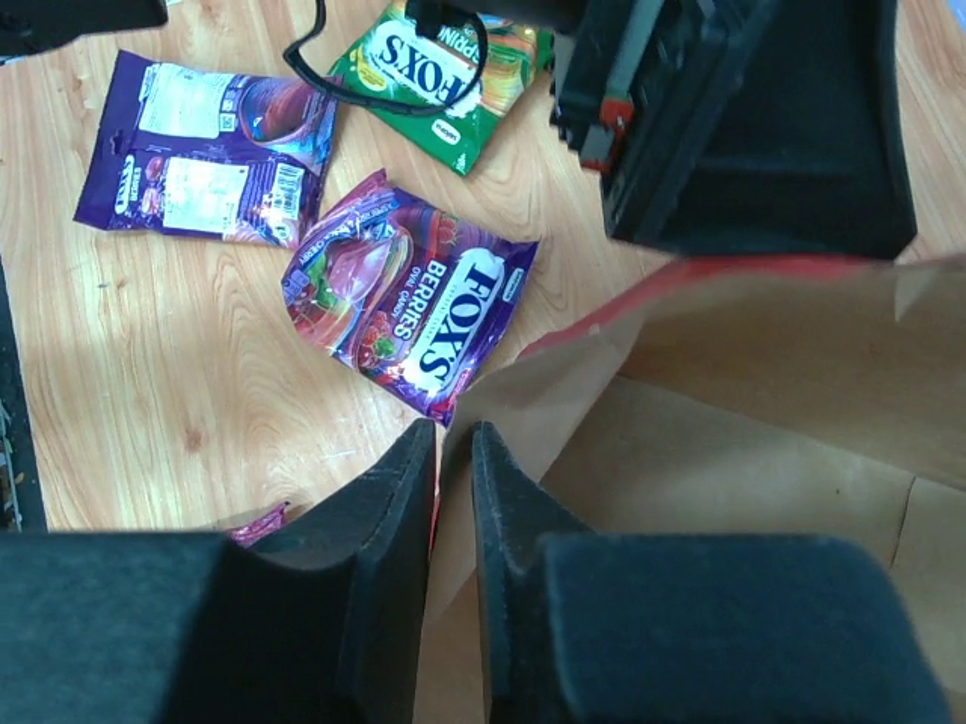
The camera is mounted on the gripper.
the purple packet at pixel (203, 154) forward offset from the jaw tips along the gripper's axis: 30cm
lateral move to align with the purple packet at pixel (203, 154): left 19cm
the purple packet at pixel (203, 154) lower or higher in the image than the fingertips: higher
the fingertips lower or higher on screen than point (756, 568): higher
